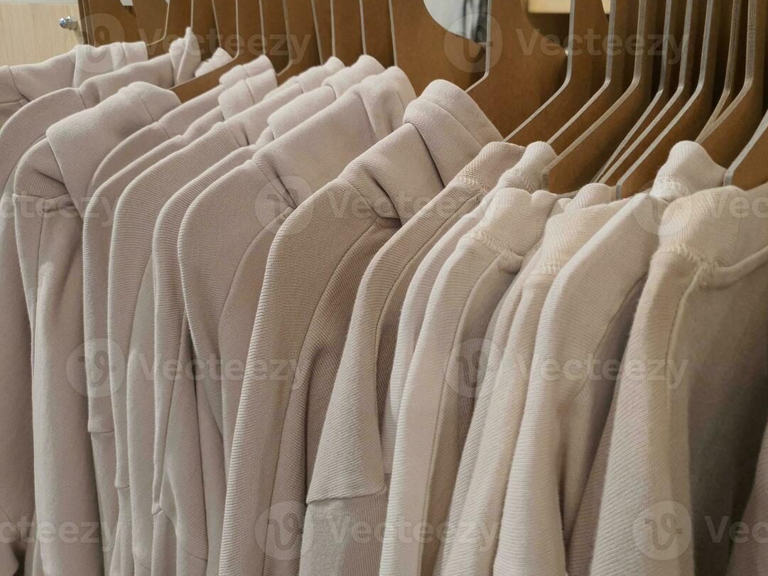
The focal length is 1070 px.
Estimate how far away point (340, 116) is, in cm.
84.6
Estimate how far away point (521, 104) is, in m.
0.92
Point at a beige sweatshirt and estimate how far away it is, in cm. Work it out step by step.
Location: (268, 209)
Opposite edges: (223, 494), (364, 56)
Size in pixels = √((364 − 223)² + (494 − 56)²) = 460 px
True size ≈ 34.9 cm
Distance = focal length × true size ÷ size in pixels = 1070 × 34.9 ÷ 460 = 81.2 cm
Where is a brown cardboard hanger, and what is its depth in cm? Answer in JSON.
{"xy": [617, 18], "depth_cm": 85.1}
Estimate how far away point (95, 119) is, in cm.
94.3
